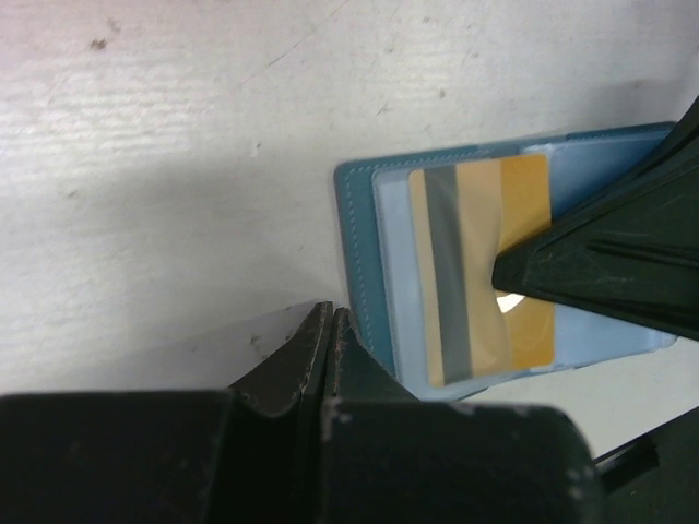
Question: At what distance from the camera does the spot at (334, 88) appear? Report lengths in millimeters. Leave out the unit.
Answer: 139

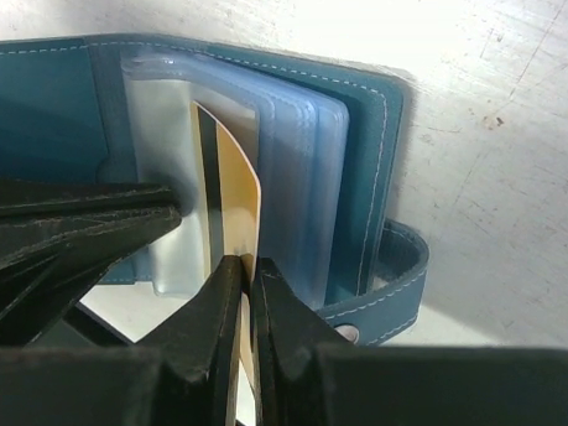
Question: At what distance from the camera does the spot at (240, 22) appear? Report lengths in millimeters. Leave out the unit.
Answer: 130

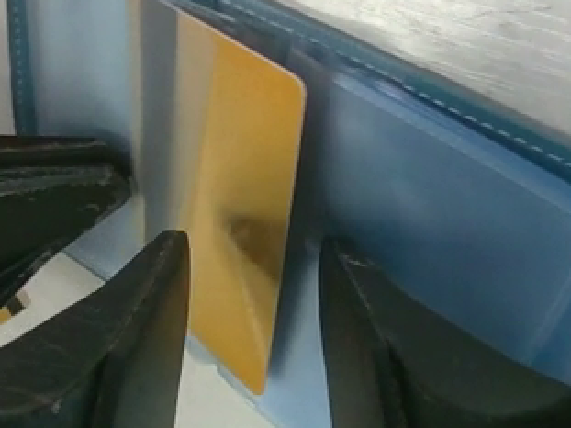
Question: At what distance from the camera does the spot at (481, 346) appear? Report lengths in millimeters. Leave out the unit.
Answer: 90

